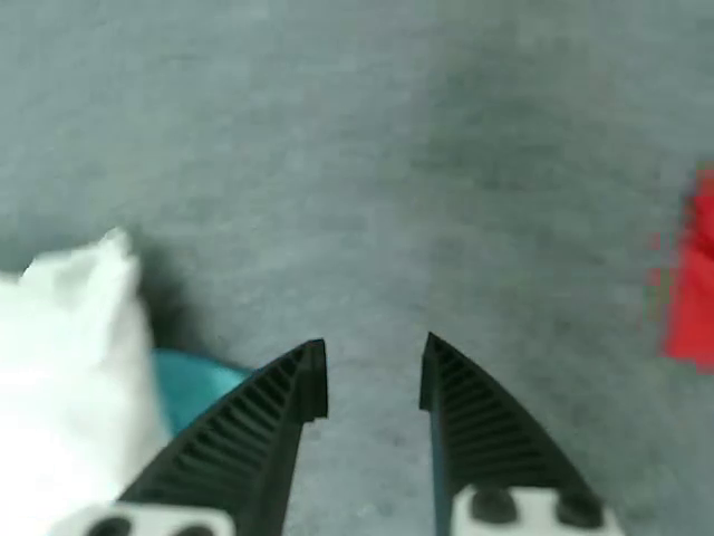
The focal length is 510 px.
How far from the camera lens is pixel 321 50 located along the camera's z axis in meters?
0.238

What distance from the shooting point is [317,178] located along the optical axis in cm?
24.5

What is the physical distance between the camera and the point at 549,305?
9.79 inches

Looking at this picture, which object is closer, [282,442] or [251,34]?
[282,442]

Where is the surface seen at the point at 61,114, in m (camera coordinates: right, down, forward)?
(-0.140, -0.073, 0.250)

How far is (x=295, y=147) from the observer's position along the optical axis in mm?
244

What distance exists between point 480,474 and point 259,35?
0.219 metres

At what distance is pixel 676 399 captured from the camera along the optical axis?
0.829ft

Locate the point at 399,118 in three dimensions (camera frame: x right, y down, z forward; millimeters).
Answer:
(25, -68, 240)

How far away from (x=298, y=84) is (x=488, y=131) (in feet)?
0.302

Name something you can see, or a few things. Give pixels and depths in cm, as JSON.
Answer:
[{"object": "white shirt", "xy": [61, 369], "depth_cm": 21.8}, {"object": "teal shirt", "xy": [195, 384], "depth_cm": 25.6}]

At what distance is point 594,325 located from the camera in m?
0.250

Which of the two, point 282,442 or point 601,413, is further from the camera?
point 601,413

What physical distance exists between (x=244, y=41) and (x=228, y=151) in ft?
0.168

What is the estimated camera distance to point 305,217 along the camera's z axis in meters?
0.248

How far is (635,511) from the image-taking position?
0.858ft

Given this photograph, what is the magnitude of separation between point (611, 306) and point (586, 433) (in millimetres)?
66
